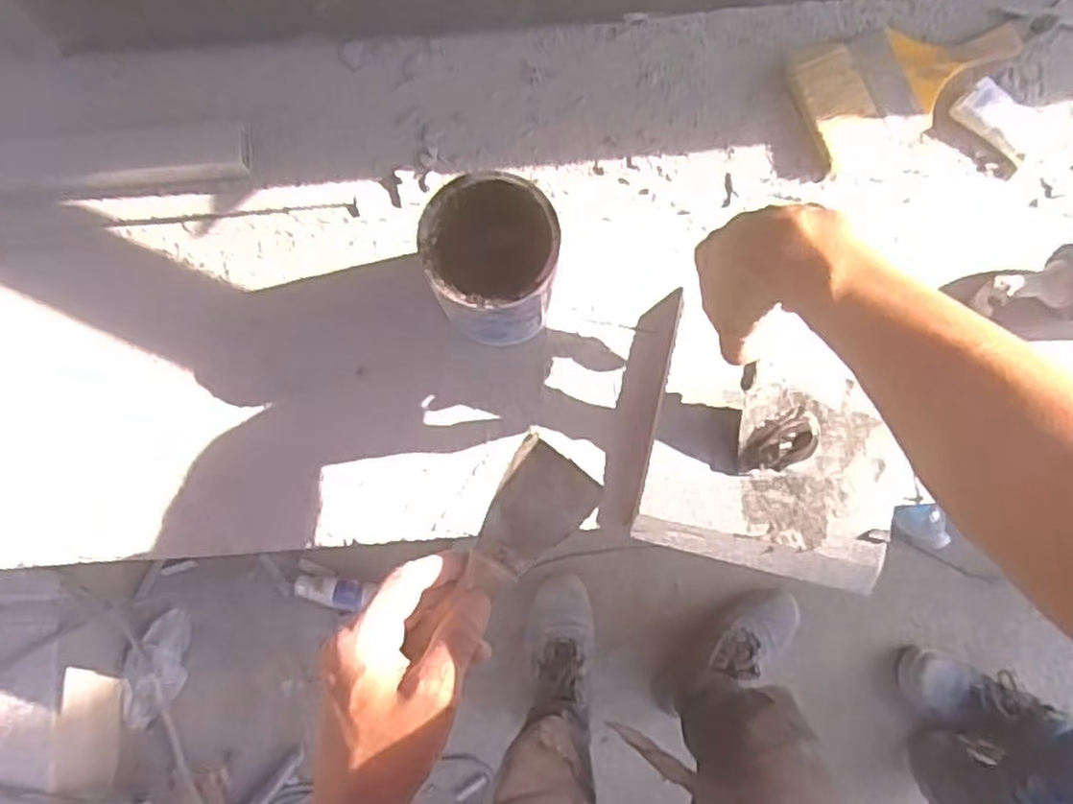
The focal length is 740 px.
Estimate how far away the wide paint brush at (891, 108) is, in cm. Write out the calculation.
Edge pixels: (794, 104), (1023, 40)
True size across the view ≈ 20.5 cm
Apparent size = sqrt((1023 - 794)^2 + (104 - 40)^2) = 238 px
Distance from the camera = focal length * true size / apparent size = 740 * 20.5 / 238 = 63.7 cm
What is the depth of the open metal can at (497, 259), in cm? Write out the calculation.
Edge pixels: (488, 170), (488, 344)
True size across the view ≈ 13.6 cm
Apparent size = 344 - 170 = 174 px
Distance from the camera = focal length * true size / apparent size = 740 * 13.6 / 174 = 57.8 cm
